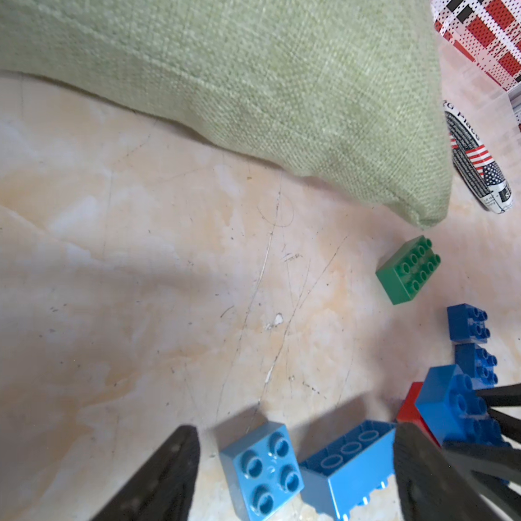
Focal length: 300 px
how far left-right is the red plastic brick at 411,413 relative to the hand
Report lengths in mm. Format: JSON Use signs: + is left.

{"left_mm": -75}

What distance along the pointing axis separates the jaws from the red plastic brick at 411,413? Report lengths in mm. Format: JSON

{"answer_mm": 72}

